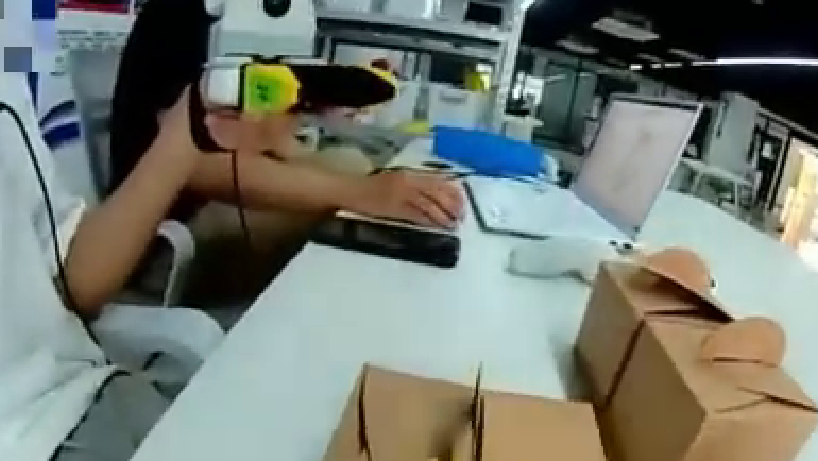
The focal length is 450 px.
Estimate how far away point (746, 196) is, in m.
4.82
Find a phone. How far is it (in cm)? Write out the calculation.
Position in the image: (404, 243)
Endpoints: (319, 227), (459, 252)
Apparent size = sqrt((459 - 319)^2 + (252 - 227)^2) = 142 px
Real size ≈ 16.8 cm
Distance = focal length * real size / apparent size = 450 * 16.8 / 142 = 53.2 cm
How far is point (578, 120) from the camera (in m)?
5.70
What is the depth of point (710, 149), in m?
5.09
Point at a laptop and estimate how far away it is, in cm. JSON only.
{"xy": [640, 143], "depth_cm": 73.6}
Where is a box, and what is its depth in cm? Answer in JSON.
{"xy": [706, 423], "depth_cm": 18.1}
